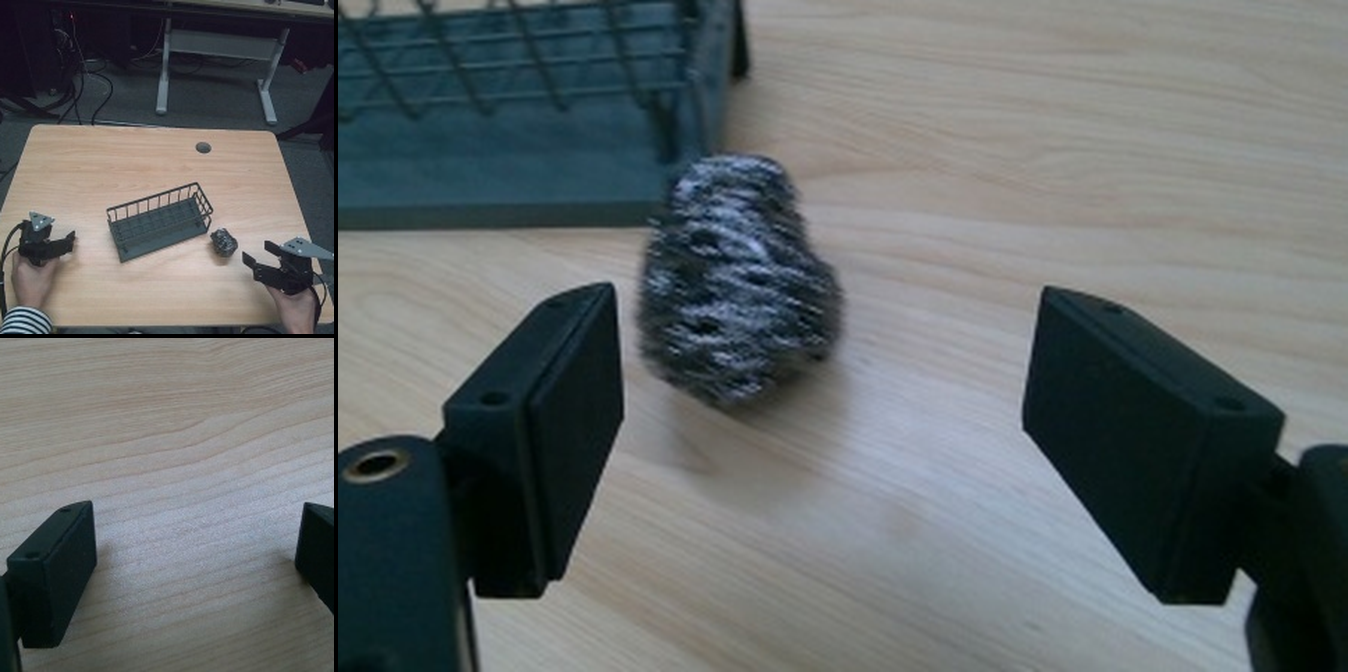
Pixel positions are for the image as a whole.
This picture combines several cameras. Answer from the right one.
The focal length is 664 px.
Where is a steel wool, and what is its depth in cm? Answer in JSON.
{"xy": [738, 275], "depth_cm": 16.2}
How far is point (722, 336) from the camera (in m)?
0.160
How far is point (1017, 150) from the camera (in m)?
0.242
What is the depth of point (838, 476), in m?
0.177
